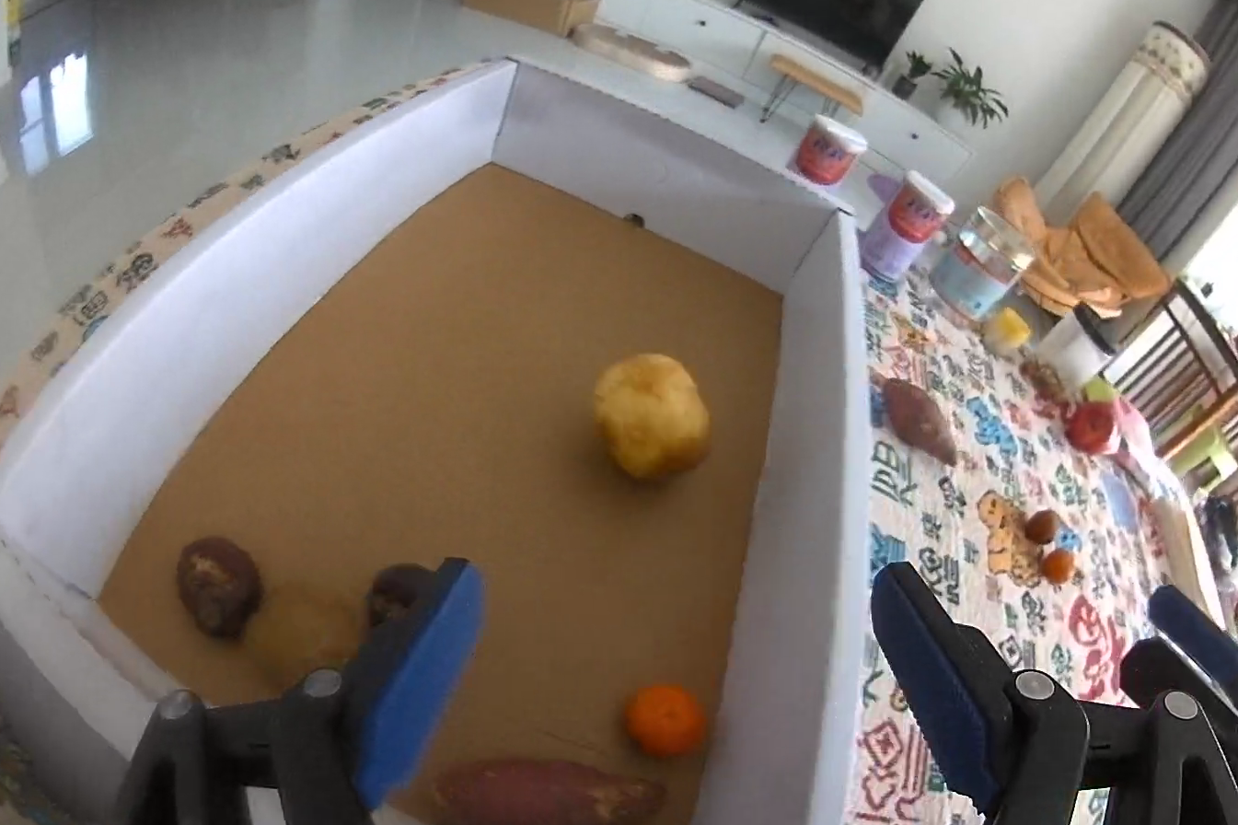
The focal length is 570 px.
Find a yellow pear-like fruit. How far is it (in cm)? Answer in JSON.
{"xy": [651, 416], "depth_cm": 27.4}
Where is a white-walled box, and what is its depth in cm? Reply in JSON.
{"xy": [816, 393], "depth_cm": 30.9}
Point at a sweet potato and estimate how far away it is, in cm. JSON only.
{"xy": [545, 806], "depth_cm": 16.4}
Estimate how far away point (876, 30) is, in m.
2.209
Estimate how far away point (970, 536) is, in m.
0.395
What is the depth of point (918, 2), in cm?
203.8
